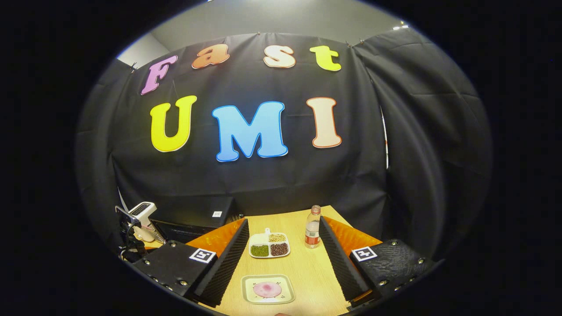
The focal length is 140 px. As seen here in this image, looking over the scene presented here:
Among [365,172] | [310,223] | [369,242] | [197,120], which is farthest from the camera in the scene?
[365,172]

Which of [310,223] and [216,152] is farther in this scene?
[216,152]

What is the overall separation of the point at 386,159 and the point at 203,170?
1.016 meters

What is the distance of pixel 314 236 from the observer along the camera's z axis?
15.75 inches

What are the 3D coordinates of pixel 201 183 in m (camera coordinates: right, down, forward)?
(-0.400, 0.128, 0.610)

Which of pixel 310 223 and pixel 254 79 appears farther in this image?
pixel 254 79

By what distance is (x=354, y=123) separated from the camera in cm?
68.4

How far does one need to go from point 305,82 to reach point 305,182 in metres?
0.597

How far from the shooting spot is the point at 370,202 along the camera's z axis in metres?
0.706

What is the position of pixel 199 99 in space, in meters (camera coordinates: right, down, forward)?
(-0.412, -0.345, 0.547)

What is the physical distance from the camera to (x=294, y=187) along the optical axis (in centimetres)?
69.4

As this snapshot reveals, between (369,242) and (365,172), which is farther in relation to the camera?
(365,172)

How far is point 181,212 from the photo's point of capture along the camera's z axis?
0.384m

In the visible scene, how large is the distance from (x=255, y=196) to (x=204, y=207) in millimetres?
277

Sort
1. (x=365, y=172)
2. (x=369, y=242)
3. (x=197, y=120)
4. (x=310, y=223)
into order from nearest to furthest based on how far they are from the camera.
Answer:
(x=369, y=242)
(x=310, y=223)
(x=197, y=120)
(x=365, y=172)

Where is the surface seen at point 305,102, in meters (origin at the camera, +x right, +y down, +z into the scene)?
(0.119, -0.333, 0.643)

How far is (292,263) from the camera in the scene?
35.5cm

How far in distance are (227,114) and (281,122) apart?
26.0 centimetres

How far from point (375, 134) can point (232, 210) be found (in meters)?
0.851

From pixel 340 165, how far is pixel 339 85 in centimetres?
52.9

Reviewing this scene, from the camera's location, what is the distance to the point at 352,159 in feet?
2.347

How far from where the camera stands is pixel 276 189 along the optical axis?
68.1 centimetres

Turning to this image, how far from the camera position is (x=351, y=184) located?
730 mm
